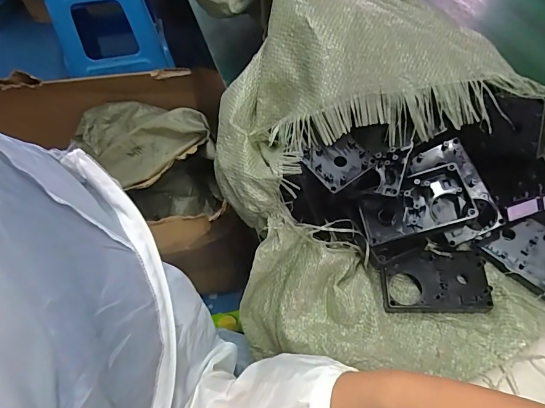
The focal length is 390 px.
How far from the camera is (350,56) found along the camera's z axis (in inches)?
14.09

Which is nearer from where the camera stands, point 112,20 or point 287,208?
point 287,208

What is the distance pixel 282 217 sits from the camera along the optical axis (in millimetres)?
368

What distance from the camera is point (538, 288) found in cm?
35.7

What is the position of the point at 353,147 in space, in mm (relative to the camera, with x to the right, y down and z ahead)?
(81, -56, 378)

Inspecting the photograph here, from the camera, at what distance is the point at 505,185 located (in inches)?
16.08

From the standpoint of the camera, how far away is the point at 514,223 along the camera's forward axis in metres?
0.380

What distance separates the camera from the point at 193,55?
1996 mm

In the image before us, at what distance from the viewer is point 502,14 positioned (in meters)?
0.711

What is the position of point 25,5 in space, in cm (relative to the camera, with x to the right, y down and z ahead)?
(-141.2, -114.4, 236.3)

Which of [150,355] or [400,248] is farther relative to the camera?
[400,248]

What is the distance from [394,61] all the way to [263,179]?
0.574 feet

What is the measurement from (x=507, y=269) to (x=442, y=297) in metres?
0.078

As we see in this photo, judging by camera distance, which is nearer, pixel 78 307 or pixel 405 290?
pixel 78 307

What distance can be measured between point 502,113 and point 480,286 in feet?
0.573

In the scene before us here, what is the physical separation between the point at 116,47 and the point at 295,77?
1915mm

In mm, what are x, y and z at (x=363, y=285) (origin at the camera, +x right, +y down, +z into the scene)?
(89, 78, 368)

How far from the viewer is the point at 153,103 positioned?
1316 mm

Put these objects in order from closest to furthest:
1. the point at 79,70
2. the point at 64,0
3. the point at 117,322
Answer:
the point at 117,322
the point at 64,0
the point at 79,70

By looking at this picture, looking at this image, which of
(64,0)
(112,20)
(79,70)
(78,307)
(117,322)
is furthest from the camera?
(112,20)

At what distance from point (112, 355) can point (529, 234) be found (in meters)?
0.385

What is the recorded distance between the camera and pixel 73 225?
249mm

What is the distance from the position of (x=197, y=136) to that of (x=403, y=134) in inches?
31.66
